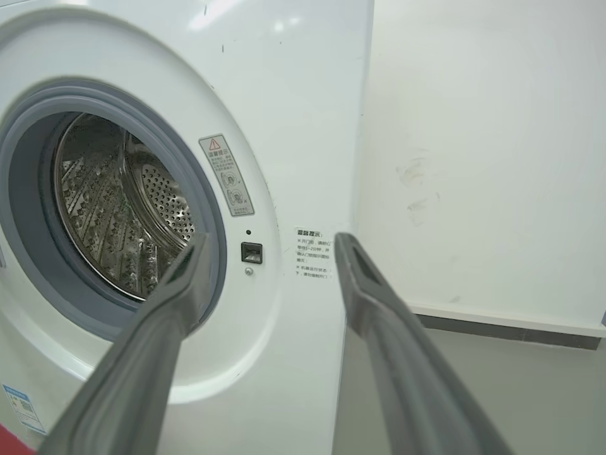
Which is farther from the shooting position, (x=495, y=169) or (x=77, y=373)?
(x=495, y=169)

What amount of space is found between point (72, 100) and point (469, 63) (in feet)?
2.646

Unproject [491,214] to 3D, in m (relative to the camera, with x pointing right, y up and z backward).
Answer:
(0.476, 0.033, -0.837)

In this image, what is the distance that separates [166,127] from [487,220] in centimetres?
82.2

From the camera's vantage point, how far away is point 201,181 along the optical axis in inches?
11.84

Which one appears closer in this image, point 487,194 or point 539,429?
point 539,429

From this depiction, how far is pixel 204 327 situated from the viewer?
370mm

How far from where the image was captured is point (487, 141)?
2.587ft

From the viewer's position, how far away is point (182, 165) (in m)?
0.298

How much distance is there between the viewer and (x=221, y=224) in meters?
0.317

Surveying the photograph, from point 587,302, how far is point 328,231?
37.08 inches

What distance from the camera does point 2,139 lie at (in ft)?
1.085

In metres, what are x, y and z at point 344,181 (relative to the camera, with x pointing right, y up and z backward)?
(0.033, 0.038, -0.259)

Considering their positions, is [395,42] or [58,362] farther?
[395,42]

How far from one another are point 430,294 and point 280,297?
0.743 meters

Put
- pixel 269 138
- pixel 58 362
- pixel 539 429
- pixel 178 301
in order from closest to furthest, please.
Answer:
pixel 178 301 < pixel 269 138 < pixel 58 362 < pixel 539 429

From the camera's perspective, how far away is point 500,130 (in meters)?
0.776

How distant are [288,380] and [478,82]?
0.776 meters

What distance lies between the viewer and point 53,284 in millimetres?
410

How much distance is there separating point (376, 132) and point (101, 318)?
73.8cm

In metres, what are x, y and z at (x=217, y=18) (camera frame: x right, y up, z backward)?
(-0.067, 0.164, -0.231)

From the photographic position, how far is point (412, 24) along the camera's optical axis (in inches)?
29.11

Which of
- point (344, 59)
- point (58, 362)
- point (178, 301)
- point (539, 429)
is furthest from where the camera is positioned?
point (539, 429)
